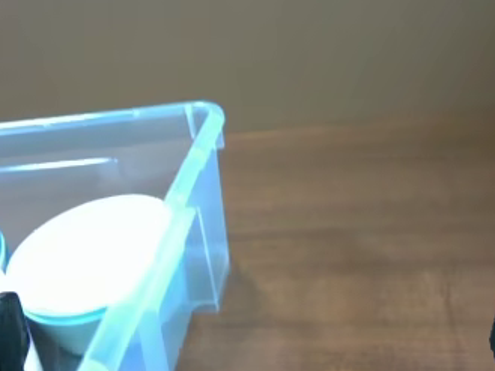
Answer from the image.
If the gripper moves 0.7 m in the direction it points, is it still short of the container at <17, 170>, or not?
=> No
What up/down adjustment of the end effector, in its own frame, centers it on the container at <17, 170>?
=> Down by 0.127 m
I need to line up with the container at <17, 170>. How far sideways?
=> Left by 0.222 m
